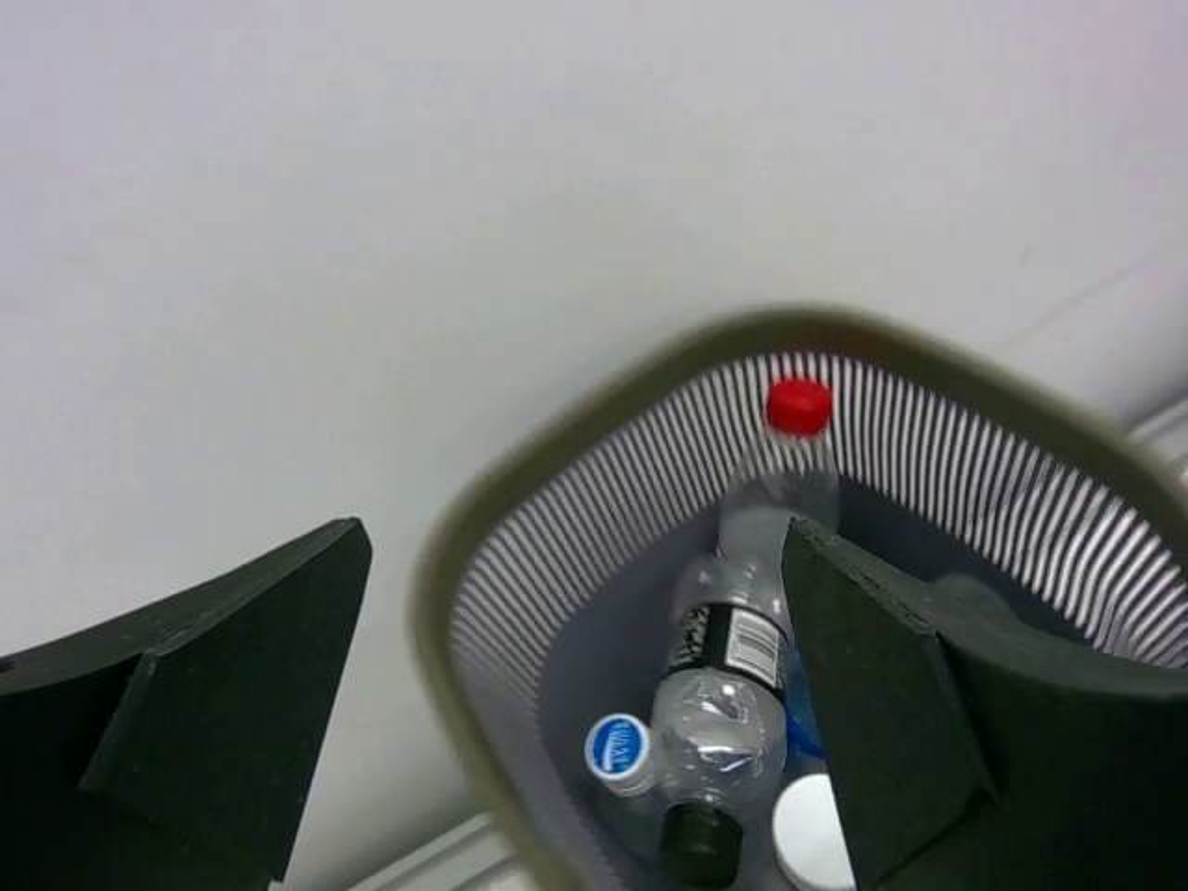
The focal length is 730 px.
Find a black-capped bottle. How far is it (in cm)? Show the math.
Pixel: (702, 817)
Edge pixels: (652, 722), (784, 724)
Span in pixels = √((784 − 652)² + (724 − 722)²) = 132 px
True span ≈ 5.5 cm
Distance from the camera = focal length × true span / span in pixels = 730 × 5.5 / 132 = 30.4 cm
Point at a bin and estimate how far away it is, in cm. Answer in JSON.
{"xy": [446, 576], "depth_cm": 31.1}
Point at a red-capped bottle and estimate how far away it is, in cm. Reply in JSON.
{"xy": [776, 487], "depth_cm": 40.7}
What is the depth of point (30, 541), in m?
0.320
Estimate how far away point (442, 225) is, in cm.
30.9
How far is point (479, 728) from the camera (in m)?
0.267
